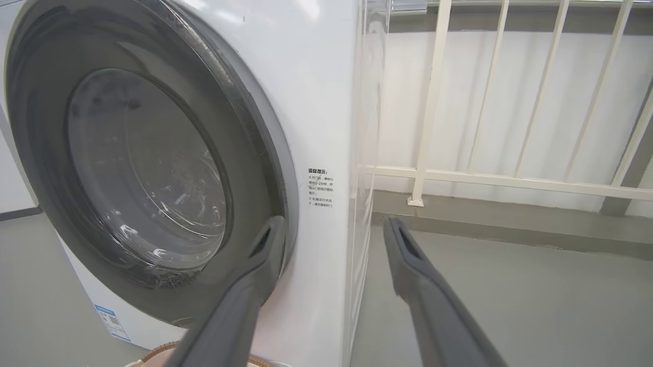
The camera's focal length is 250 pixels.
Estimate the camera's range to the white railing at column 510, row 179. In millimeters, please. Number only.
1092

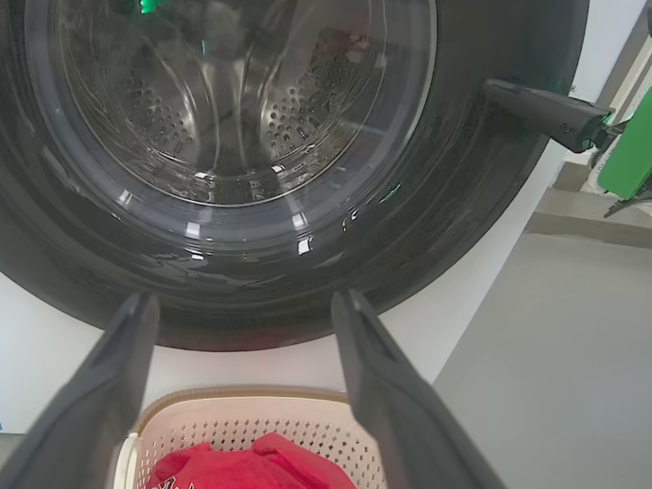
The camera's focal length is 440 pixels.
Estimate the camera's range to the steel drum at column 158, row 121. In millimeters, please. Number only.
372

